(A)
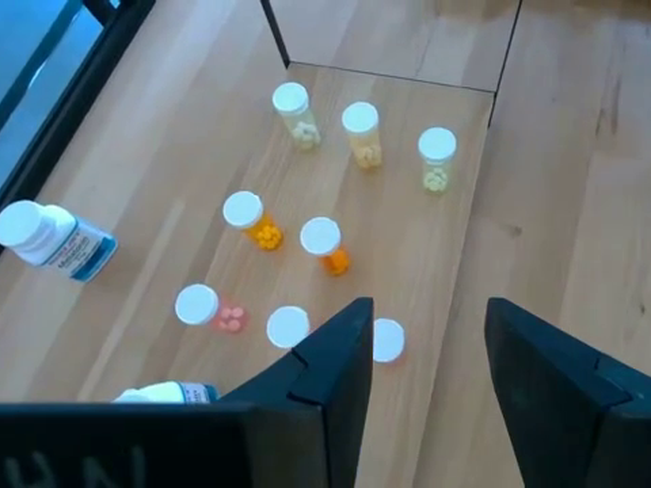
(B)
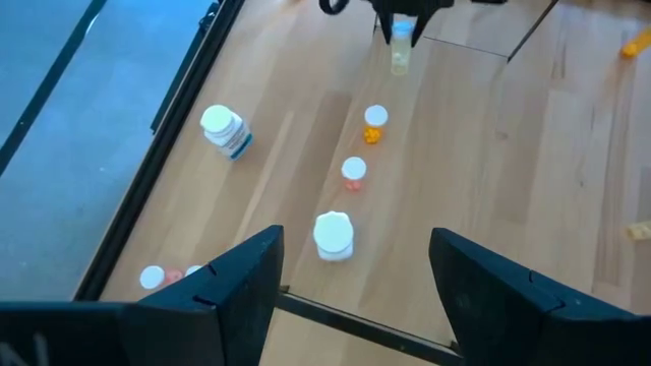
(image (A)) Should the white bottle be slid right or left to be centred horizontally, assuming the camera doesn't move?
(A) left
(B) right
(B)

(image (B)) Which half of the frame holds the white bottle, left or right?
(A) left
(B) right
(A)

